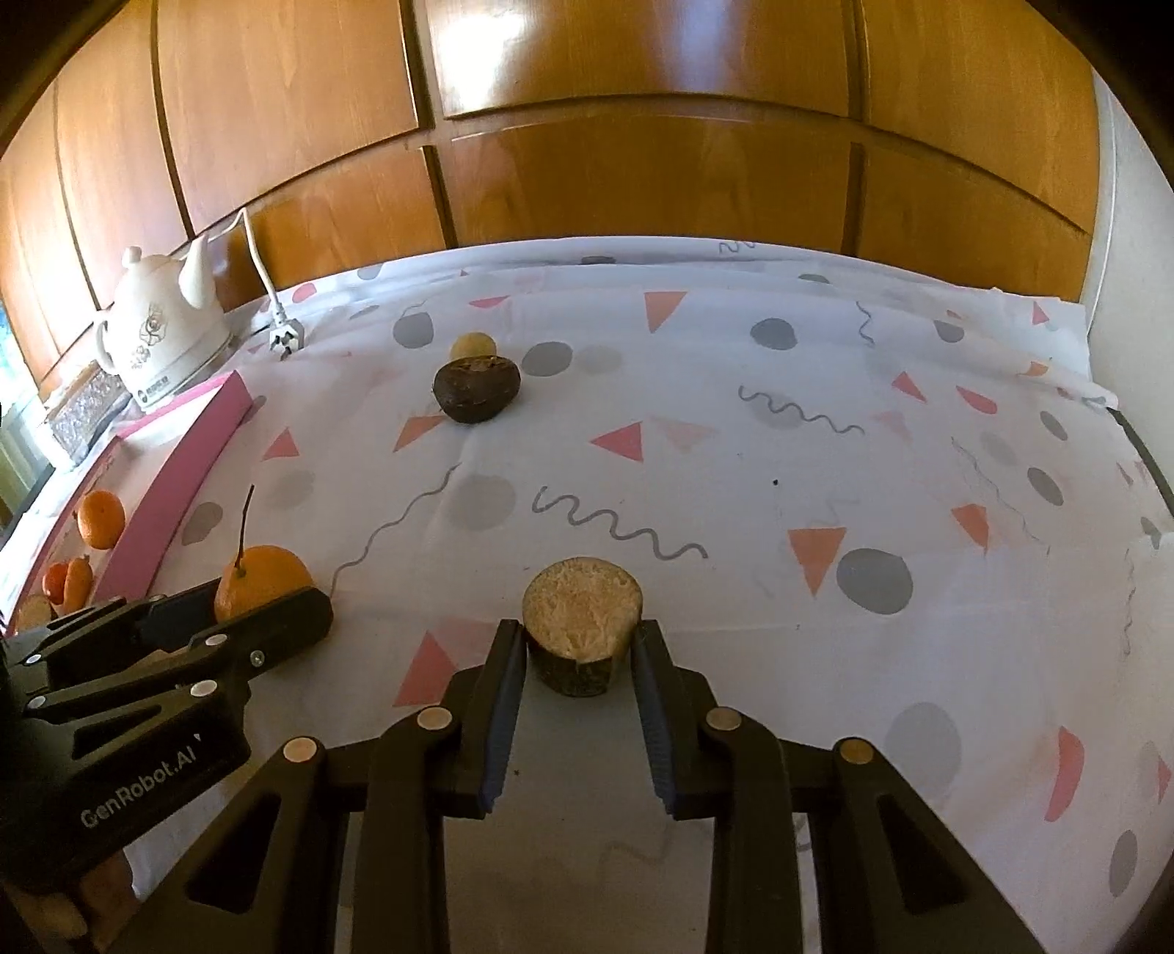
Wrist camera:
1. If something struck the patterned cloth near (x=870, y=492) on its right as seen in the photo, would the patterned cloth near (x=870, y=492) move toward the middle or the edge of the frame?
the middle
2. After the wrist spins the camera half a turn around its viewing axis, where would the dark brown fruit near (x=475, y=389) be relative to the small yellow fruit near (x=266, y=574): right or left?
left
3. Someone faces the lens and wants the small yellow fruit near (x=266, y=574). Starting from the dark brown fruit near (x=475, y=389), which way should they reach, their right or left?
right
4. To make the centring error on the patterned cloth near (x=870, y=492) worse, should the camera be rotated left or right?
left
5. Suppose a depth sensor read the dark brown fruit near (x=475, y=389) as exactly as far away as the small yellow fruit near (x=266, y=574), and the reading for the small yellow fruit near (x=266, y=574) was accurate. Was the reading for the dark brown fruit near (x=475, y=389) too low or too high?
too low
